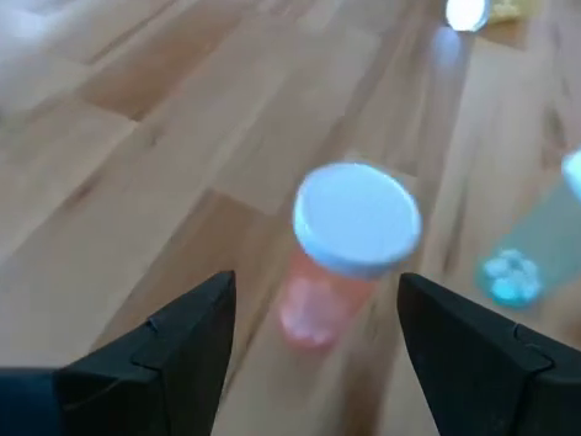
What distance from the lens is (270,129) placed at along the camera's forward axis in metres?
0.188

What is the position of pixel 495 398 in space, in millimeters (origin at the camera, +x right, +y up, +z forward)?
(35, -30, 67)

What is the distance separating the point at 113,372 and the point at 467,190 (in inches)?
6.51

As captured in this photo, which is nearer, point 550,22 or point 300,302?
point 300,302

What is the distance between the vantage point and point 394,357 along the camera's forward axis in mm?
133

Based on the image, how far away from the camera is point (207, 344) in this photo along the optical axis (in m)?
0.077

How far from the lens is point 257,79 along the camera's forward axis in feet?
0.687

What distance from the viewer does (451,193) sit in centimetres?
17.7

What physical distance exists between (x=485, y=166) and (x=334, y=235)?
13.9cm

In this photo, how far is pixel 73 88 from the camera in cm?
18.9

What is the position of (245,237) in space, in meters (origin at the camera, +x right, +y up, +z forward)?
(-0.017, -0.007, 0.152)

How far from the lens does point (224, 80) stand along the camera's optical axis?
206 millimetres

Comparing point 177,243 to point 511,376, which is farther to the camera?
point 177,243

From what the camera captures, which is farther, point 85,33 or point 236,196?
point 85,33

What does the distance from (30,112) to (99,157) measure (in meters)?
0.043

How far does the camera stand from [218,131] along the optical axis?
183 mm

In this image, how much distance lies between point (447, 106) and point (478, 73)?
4.4cm
